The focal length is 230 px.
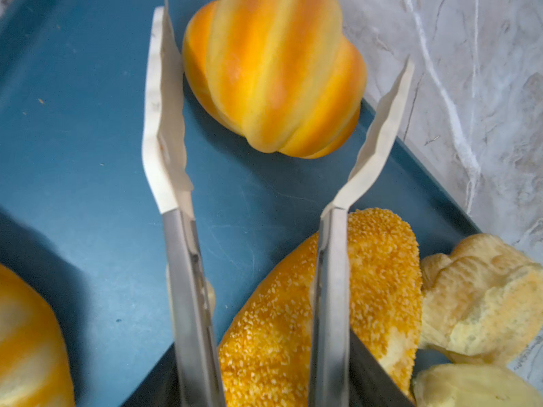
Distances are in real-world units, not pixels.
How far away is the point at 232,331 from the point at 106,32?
162 mm

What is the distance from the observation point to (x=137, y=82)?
0.385 feet

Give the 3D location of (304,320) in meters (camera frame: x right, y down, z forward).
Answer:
(0.016, 0.054, 0.114)

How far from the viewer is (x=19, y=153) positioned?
110 millimetres

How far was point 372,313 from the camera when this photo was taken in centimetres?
11.3

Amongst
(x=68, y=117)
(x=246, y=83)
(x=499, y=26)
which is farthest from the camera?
(x=499, y=26)

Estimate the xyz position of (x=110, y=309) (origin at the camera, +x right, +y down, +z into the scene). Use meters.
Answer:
(-0.095, 0.058, 0.133)

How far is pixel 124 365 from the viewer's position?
0.140 metres

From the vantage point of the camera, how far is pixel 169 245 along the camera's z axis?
0.069 meters

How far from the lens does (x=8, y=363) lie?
0.098 meters

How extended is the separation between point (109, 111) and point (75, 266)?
0.082m

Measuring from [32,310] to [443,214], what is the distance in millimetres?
264

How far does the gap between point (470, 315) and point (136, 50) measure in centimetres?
22.7

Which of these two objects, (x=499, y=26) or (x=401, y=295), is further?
(x=499, y=26)

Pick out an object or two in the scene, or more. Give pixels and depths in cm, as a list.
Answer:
- seeded loaf (264, 334): 11.8 cm
- round striped bun (274, 77): 8.6 cm

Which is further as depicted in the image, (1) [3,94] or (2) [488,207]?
(2) [488,207]

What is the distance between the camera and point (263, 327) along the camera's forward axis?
0.119 m

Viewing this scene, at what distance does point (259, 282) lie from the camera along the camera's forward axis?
0.152m
